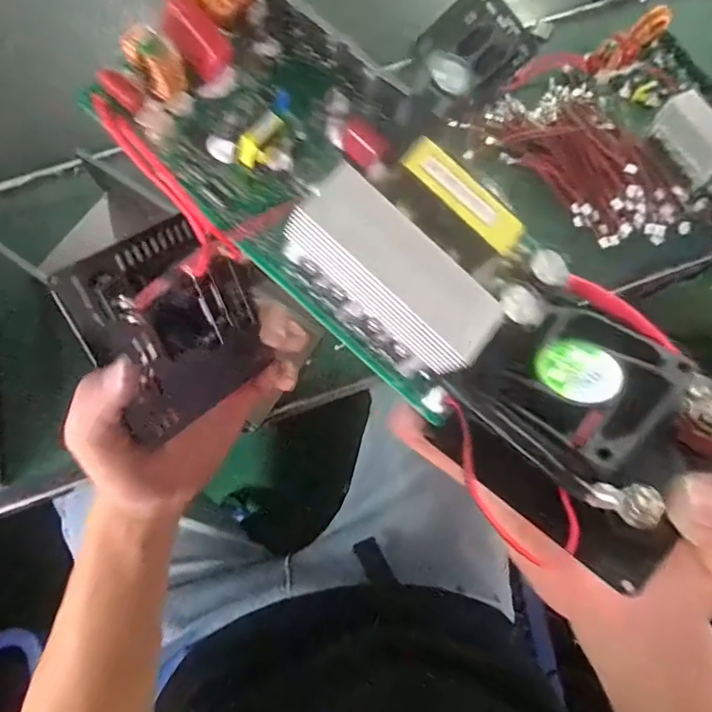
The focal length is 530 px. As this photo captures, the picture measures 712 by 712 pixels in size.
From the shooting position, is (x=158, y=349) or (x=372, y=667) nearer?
(x=158, y=349)

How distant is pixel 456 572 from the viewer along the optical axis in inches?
21.31

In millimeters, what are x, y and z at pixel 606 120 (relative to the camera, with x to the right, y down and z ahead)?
(223, -212, 485)

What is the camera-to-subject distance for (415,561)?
55.0cm

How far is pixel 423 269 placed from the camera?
0.160m

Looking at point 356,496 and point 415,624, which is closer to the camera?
point 415,624

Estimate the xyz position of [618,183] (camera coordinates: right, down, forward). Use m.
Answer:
(0.220, -0.147, 0.460)

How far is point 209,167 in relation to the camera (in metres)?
0.199

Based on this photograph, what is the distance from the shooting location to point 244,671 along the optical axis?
1.508 ft

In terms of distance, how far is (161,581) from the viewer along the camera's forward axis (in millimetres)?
319

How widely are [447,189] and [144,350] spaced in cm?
15.9

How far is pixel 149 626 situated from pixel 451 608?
284 mm

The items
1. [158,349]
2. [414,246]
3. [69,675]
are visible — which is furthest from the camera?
[69,675]

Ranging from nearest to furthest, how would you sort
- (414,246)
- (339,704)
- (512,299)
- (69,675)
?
(414,246) < (512,299) < (69,675) < (339,704)

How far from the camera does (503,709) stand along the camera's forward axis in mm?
444

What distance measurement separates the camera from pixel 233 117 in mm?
192

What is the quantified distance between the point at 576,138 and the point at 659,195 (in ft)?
0.281

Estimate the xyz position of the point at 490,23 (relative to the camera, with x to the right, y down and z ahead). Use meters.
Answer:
(0.119, -0.299, 0.473)

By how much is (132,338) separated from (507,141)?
0.385m

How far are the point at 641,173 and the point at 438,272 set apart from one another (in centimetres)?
39.4

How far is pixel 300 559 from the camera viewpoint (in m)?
0.544

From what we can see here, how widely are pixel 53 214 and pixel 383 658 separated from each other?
502 mm
